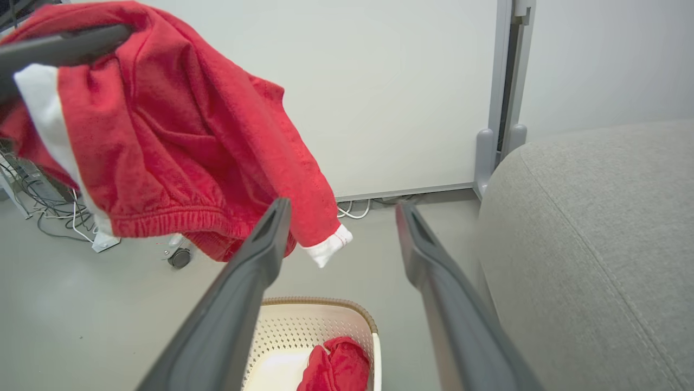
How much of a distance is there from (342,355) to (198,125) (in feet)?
1.44

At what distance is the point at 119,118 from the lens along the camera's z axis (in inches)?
4.46

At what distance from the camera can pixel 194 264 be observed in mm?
836

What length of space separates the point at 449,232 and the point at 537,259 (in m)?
0.46

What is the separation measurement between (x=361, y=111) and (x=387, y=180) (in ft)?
0.74

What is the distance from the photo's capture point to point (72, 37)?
0.10 m

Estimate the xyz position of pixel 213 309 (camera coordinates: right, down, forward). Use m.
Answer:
(-0.031, 0.027, 0.062)

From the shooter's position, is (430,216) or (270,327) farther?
(430,216)

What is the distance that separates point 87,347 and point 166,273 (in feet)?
0.84

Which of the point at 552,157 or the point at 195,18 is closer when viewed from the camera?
the point at 552,157

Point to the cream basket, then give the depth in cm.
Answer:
(325,302), 44.9 cm

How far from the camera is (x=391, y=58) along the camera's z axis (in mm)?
600

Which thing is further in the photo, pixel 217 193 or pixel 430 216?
pixel 430 216

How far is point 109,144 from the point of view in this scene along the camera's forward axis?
0.11 metres

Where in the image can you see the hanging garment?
(179, 136)

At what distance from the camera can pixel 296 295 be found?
663mm

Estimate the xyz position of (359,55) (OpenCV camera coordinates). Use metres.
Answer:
(0.034, -0.317, 0.603)

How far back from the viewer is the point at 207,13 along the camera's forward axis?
58.0cm

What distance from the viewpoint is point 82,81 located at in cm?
10.7
